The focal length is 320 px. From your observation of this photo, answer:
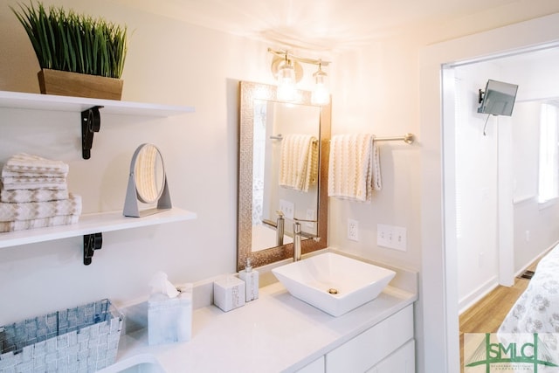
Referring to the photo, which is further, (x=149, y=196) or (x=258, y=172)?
(x=258, y=172)

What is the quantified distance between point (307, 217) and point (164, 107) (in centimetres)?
107

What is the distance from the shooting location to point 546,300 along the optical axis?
197 centimetres

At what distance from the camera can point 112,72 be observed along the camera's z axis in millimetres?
1037

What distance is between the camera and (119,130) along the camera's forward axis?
4.05 feet

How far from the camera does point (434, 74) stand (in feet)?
4.89

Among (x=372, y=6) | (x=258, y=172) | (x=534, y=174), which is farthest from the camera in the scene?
(x=534, y=174)

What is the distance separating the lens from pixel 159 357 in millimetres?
1090

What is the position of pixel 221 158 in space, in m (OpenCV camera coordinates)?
(-0.28, -0.13, 1.53)

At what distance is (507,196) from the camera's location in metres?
3.49

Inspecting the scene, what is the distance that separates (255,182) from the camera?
1.64 m

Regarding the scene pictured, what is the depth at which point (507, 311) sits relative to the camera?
10.0 feet

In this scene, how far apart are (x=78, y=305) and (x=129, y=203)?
0.42 m

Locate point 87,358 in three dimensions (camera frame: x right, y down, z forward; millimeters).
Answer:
(-588, 528, 991)

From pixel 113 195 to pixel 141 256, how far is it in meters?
0.27

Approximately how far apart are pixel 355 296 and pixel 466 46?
117 centimetres

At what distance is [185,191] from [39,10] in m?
0.78

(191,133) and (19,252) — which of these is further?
(191,133)

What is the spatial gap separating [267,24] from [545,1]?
42.2 inches

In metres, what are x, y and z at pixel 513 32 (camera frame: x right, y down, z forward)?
(0.91, -0.60, 1.26)

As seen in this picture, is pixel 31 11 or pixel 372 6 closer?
pixel 31 11

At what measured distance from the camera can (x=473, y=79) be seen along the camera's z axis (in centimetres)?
305

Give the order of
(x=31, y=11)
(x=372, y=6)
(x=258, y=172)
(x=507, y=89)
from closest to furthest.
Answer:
1. (x=31, y=11)
2. (x=372, y=6)
3. (x=258, y=172)
4. (x=507, y=89)
